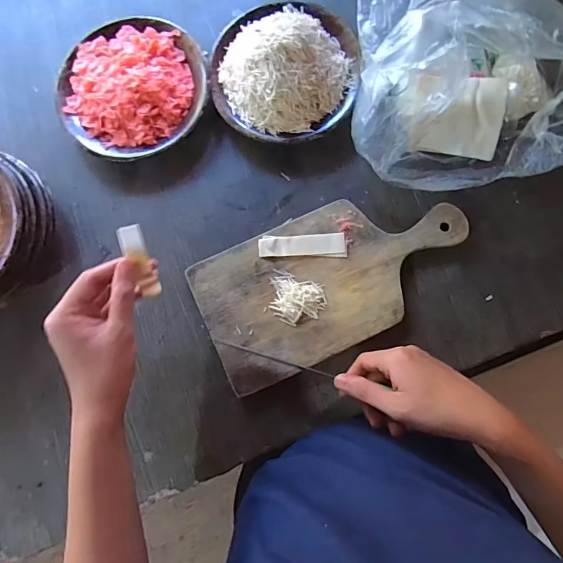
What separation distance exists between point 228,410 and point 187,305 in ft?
0.419

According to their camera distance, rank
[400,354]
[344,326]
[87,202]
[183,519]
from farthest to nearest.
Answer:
[183,519]
[87,202]
[344,326]
[400,354]

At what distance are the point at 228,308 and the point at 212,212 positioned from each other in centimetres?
12.2

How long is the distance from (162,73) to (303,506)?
19.03 inches

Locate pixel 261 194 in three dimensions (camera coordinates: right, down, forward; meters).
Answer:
(-0.023, -0.109, 0.503)

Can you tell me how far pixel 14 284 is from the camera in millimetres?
464

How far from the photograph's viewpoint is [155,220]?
0.510 m

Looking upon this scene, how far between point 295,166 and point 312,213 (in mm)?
66

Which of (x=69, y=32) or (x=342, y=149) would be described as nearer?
(x=342, y=149)

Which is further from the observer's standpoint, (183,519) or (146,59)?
(183,519)

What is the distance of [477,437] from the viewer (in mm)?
343

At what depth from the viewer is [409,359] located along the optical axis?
377 mm

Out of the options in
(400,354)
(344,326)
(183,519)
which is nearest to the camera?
(400,354)

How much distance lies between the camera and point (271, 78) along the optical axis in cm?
44.8

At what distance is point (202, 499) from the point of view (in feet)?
4.713

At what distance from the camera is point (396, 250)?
0.462 meters

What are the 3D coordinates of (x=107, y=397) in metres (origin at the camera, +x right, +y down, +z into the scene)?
(-0.148, 0.098, 0.376)

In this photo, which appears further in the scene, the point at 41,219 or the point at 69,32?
the point at 69,32

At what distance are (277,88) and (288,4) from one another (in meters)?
0.136

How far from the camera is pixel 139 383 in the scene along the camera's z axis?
1.591 ft

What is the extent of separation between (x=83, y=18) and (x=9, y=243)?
1.095 feet

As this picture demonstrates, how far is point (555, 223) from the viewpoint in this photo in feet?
1.526

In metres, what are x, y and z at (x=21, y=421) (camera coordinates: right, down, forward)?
(-0.292, 0.156, 0.505)
